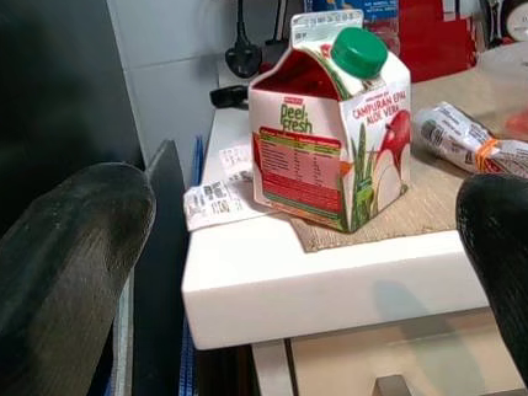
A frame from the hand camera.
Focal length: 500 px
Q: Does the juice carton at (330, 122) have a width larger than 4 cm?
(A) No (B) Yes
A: (B)
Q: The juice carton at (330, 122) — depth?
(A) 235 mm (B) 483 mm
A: (A)
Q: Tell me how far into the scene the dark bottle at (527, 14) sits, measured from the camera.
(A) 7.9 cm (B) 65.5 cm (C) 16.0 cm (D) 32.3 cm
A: (B)
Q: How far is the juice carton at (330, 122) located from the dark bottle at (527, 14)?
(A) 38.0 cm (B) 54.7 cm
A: (B)
